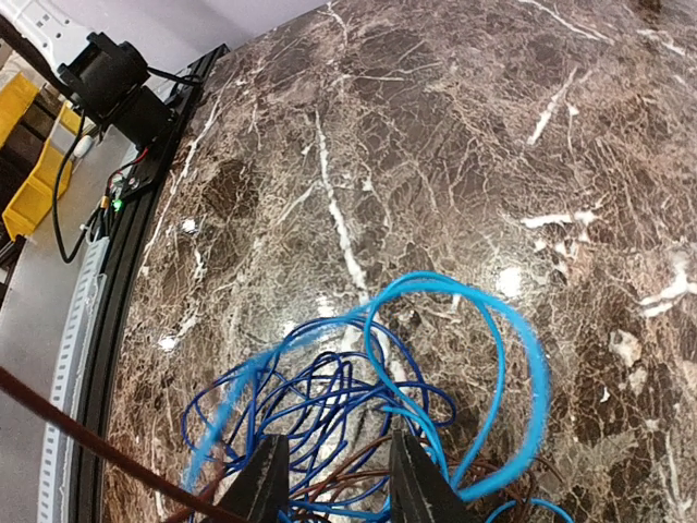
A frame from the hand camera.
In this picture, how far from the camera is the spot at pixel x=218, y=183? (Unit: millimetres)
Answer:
Roughly 305 mm from the viewpoint.
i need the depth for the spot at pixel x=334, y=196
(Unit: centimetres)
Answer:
23.4 cm from the camera.
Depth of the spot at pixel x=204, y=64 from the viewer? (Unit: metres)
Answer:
I'd say 0.507 m.
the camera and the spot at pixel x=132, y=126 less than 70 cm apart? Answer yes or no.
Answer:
yes
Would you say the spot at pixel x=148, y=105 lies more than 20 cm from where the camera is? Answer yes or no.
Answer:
yes
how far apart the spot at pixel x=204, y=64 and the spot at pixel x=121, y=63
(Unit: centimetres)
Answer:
Around 22.4 cm, point to point.
